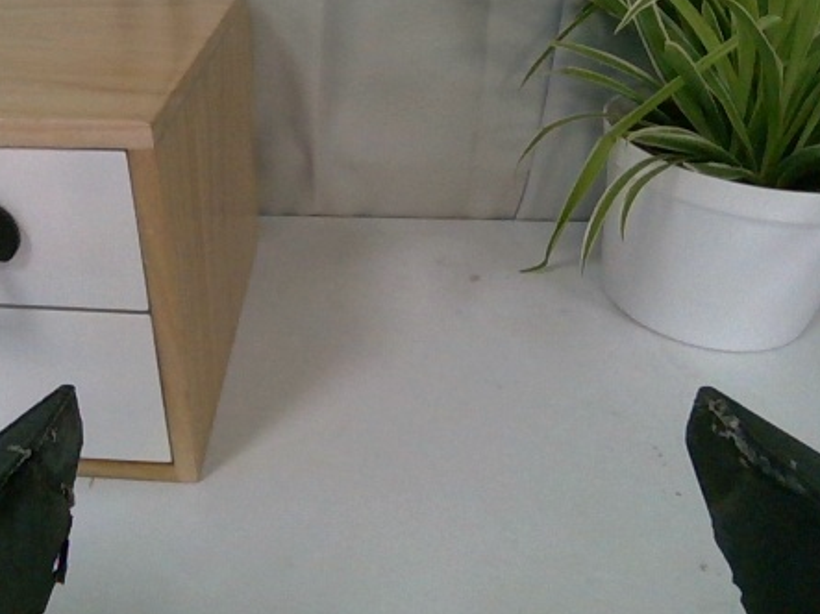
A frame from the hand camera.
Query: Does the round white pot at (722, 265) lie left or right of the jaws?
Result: Hmm, right.
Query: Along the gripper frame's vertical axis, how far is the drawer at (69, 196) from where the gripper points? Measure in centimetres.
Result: For the arm to point straight at the drawer at (69, 196), its up/down shift in gripper coordinates is 6.8 cm down.
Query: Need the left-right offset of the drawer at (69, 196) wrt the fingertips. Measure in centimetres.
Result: Maybe 10.8 cm to the left.
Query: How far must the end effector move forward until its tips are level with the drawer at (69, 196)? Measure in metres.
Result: The drawer at (69, 196): 0.195 m.
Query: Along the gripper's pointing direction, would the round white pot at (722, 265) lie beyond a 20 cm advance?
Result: yep
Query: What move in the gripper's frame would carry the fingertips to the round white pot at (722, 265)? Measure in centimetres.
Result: It's 24.8 cm to the right, 17.4 cm down and 31.2 cm forward in the gripper's frame.
